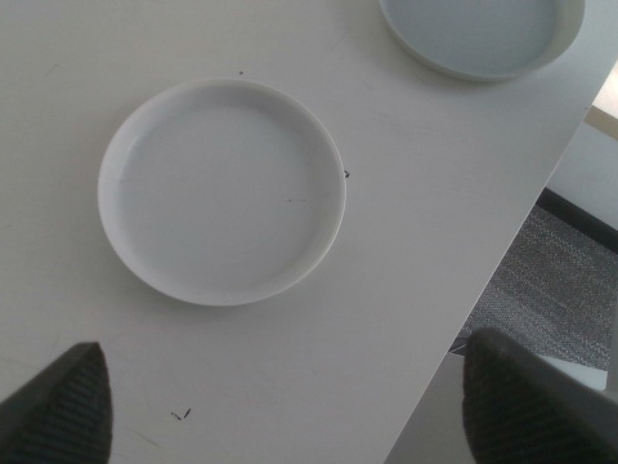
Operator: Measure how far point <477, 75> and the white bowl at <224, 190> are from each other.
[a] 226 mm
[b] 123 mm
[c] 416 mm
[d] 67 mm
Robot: a
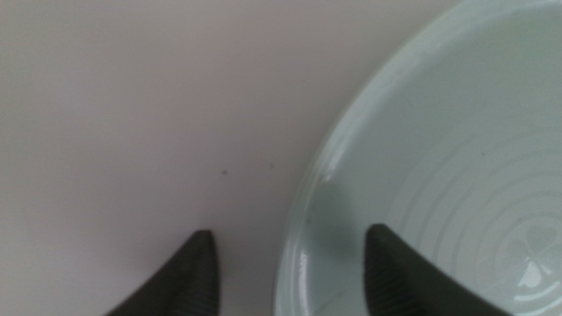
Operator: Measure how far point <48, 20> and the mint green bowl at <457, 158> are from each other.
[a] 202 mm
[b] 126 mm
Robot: b
